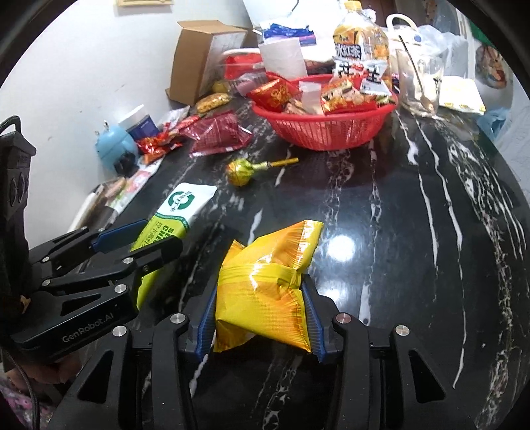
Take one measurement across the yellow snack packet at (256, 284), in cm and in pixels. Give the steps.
Real size ≈ 4.1 cm
Edge pixels: (218, 281), (300, 289)
Size in pixels = √((300 − 218)² + (289 − 281)²) = 82 px
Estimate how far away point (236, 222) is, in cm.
18.8
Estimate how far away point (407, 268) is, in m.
0.116
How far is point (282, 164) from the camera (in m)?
0.217
